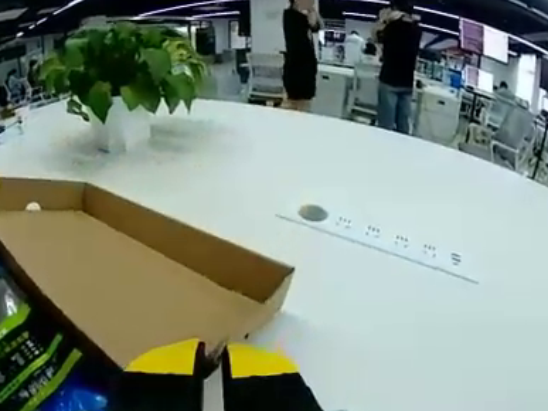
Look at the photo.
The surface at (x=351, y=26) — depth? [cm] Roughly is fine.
It's roughly 510 centimetres from the lens.

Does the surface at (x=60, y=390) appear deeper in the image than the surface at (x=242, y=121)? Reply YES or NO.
NO

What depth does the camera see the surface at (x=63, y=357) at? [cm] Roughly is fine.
Around 13 centimetres.

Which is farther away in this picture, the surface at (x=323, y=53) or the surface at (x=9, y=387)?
The surface at (x=323, y=53) is deeper.

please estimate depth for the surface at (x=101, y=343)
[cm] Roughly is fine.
I'd say 12 centimetres.

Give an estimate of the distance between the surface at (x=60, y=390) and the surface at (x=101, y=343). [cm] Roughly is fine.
It's about 5 centimetres.

